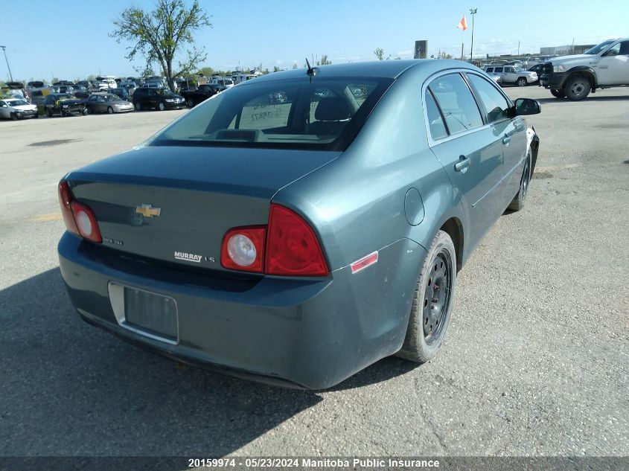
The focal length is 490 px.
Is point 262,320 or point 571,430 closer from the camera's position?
point 262,320

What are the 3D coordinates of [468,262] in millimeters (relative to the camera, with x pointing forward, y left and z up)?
(4203, -1318, -229)

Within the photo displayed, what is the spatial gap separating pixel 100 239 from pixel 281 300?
1.12m

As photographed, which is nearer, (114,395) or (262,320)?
(262,320)

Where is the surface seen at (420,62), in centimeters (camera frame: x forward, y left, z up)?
(312, -68, 110)

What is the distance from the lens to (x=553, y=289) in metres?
3.64

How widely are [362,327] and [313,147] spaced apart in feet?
2.84

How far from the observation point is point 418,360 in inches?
104

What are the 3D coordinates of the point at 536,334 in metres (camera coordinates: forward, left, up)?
(3.05, -1.38, -0.61)

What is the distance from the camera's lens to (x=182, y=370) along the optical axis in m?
2.80

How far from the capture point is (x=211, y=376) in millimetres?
2748

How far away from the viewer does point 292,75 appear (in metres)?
3.28

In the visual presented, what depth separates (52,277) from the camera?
414 cm

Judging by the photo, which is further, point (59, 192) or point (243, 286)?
point (59, 192)

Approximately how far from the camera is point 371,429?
7.56 ft

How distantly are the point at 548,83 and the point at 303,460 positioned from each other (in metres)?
21.2

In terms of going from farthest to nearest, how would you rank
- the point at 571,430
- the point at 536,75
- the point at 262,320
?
1. the point at 536,75
2. the point at 571,430
3. the point at 262,320

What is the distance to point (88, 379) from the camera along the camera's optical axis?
2734mm

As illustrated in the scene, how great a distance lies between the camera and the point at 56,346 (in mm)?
3076

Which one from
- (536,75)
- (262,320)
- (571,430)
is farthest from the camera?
(536,75)

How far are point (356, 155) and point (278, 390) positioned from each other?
1322 millimetres

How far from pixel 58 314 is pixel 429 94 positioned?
2.92 metres

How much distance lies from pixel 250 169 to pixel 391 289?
0.82 m
